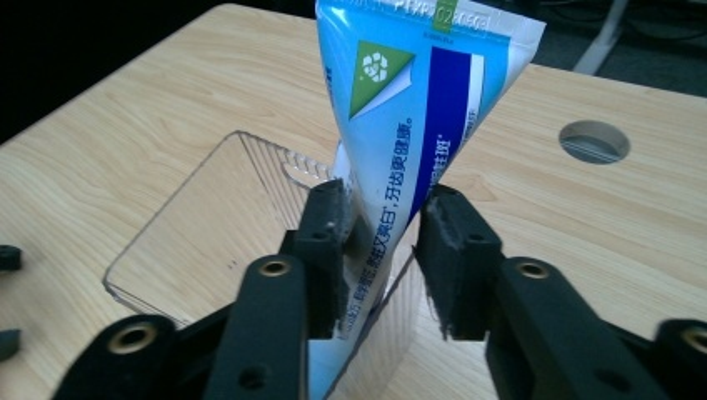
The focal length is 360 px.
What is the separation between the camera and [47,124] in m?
0.428

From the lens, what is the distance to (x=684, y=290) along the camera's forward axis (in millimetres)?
209

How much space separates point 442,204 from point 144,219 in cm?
30.1

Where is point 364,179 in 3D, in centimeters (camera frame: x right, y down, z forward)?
(0.3, -0.5, 8.4)

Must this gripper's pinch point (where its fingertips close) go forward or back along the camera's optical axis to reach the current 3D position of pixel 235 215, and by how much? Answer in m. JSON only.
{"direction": "forward", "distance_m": 0.083}

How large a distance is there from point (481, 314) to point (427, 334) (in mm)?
150

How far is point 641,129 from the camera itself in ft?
0.937

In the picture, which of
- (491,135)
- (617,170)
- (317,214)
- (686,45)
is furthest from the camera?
(686,45)

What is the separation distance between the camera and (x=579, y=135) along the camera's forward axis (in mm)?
304

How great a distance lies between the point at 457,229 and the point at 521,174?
22.8 centimetres

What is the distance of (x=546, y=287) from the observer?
65mm

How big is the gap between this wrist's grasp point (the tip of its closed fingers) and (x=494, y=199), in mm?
182

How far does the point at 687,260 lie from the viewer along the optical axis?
0.718 feet

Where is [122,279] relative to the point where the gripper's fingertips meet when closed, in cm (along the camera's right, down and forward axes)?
(-10.7, 2.7, 4.1)

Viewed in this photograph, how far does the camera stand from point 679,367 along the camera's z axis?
0.176 feet

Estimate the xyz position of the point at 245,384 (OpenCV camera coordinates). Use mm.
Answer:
(-14, 25, 49)

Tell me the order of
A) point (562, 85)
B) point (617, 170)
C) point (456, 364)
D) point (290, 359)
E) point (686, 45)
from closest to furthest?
point (290, 359) < point (456, 364) < point (617, 170) < point (562, 85) < point (686, 45)

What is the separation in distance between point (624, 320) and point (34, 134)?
23.10 inches

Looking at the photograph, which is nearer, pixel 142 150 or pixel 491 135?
pixel 491 135

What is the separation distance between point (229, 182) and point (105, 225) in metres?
0.202

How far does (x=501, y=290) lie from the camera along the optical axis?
0.070m

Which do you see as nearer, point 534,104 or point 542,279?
point 542,279

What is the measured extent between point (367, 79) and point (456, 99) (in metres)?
0.019

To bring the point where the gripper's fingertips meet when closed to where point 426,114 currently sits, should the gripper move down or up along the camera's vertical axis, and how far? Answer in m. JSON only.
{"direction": "up", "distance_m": 0.025}

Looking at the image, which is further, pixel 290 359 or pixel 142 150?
pixel 142 150

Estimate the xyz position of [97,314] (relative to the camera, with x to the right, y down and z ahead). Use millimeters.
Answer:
(-186, 83, 262)

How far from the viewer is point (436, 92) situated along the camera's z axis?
0.077m
